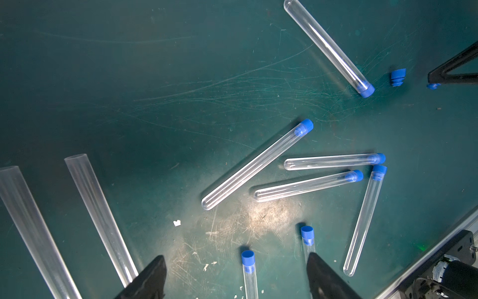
To center the gripper on the stoppered test tube at [379, 170], go left or right? Answer: Should be right.
From where this photo was taken, how far away is the stoppered test tube at [379, 170]? Answer: Depth: 24.5cm.
